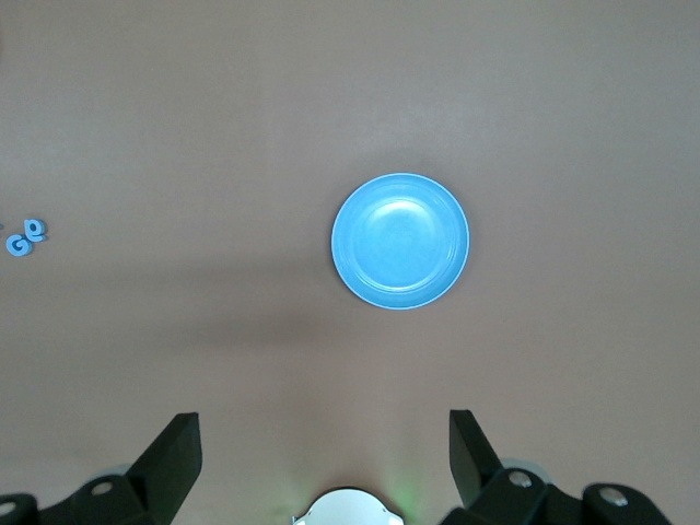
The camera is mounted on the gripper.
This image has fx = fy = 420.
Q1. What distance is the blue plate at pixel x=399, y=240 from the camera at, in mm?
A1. 625

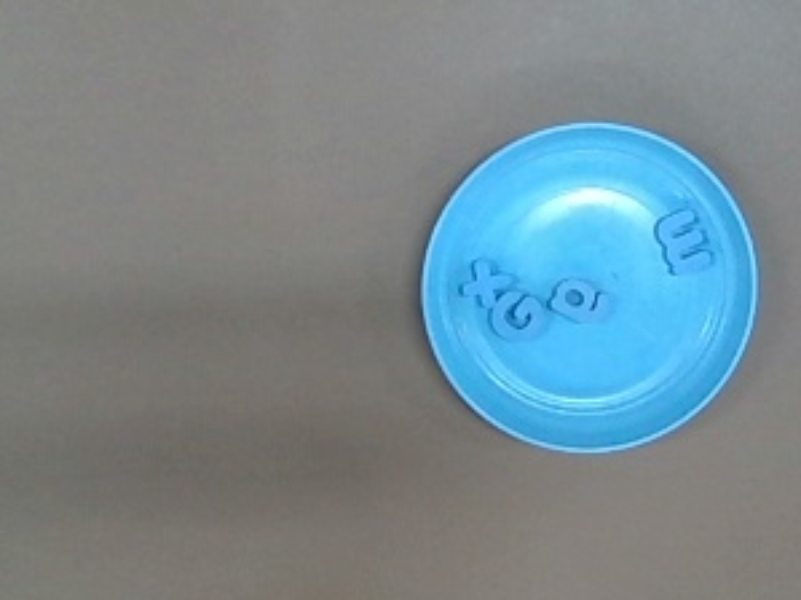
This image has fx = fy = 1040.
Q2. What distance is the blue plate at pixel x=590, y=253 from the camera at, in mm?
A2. 627

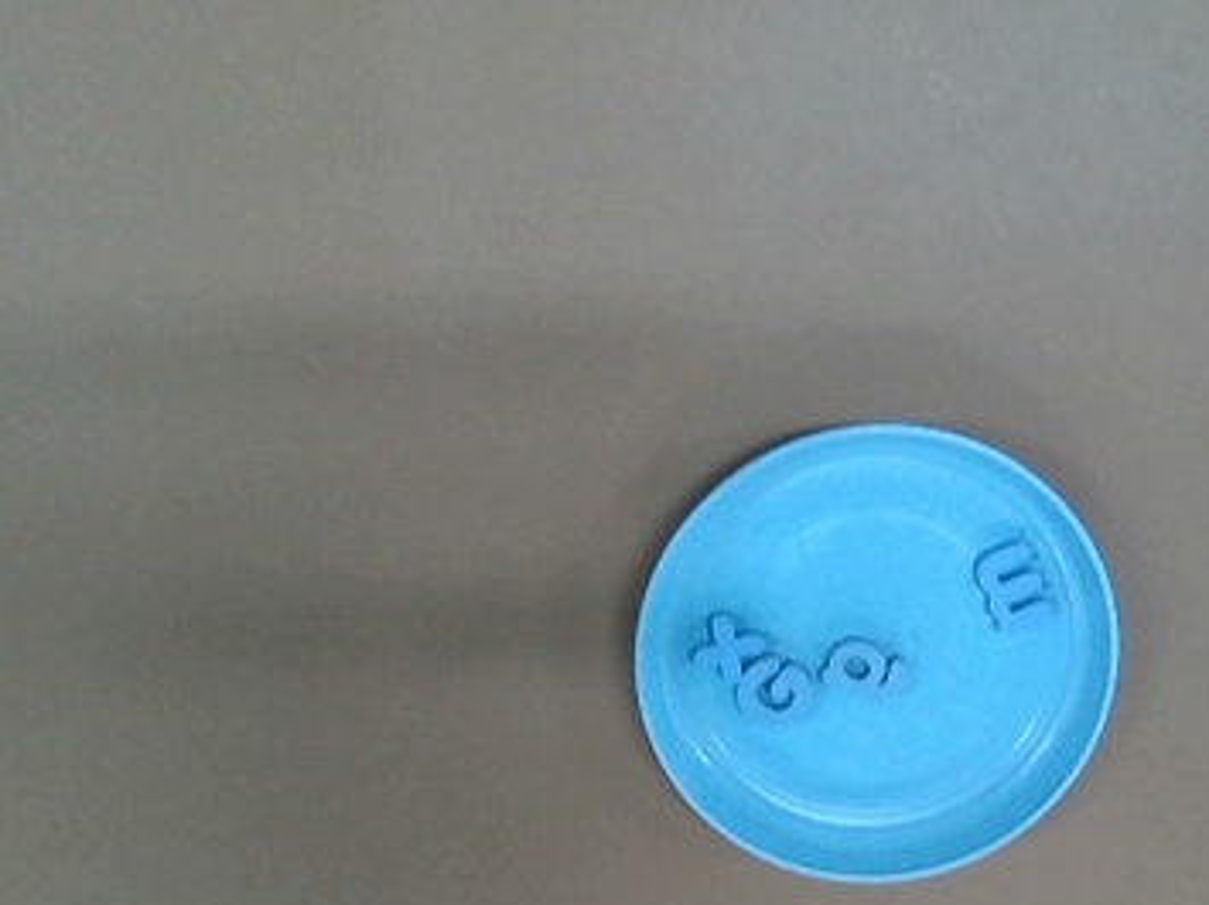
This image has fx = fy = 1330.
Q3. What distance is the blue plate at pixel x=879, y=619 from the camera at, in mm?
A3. 553

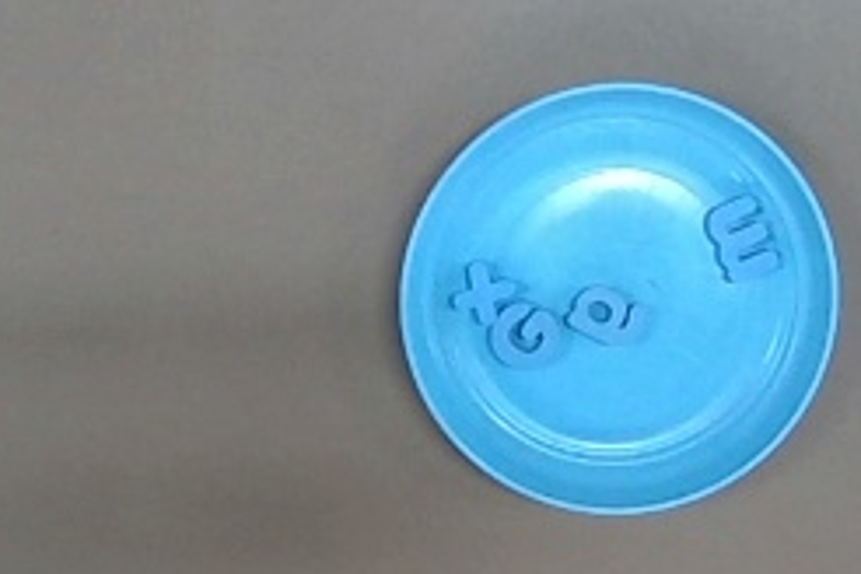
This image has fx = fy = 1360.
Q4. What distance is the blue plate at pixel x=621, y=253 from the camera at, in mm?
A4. 627

